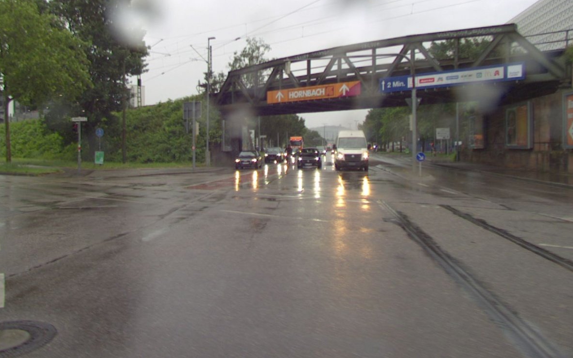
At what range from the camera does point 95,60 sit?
38.9 meters

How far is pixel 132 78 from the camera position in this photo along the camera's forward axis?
137 feet

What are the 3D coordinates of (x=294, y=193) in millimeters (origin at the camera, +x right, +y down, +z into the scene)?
(227, 464, 16732)

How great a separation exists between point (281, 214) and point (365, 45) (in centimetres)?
2711

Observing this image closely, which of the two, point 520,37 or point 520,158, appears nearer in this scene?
point 520,37

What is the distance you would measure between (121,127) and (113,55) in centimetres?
654

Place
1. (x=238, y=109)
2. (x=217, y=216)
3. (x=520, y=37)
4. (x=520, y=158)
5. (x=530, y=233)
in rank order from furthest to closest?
(x=238, y=109)
(x=520, y=158)
(x=520, y=37)
(x=217, y=216)
(x=530, y=233)

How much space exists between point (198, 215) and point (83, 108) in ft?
108

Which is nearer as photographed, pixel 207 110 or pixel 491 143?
pixel 491 143

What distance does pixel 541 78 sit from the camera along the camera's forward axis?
2894 cm

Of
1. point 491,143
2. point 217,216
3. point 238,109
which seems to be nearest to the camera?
point 217,216

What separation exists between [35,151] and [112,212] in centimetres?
5213

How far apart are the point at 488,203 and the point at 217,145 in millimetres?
29888

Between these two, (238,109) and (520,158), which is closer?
(520,158)

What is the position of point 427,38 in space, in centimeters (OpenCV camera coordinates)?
(916, -901, 3284)

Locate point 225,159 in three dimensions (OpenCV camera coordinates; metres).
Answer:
(-5.92, -1.84, 46.14)

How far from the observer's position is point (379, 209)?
1242 centimetres

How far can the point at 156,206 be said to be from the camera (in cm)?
1312

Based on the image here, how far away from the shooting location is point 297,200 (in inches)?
567

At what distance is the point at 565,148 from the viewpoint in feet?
87.3

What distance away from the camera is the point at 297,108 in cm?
4279

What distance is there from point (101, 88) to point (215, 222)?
34.1 m

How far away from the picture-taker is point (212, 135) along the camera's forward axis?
4145 centimetres
